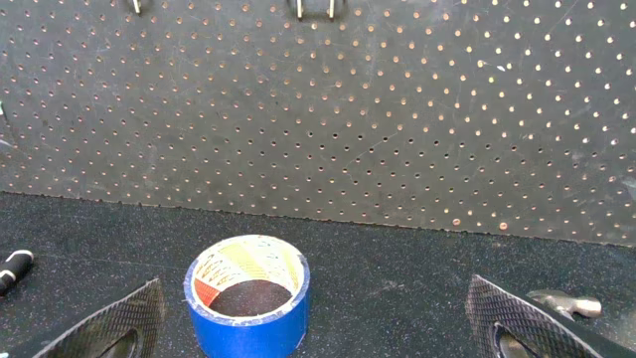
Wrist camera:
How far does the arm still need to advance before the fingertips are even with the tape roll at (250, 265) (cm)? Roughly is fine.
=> 14 cm.
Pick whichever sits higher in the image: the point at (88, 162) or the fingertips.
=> The point at (88, 162).
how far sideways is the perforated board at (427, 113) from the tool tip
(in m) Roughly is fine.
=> Right by 0.10 m.
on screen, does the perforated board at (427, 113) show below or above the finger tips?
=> Above.
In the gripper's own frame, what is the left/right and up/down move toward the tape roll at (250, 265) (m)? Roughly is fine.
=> Left by 0.06 m / down by 0.12 m.
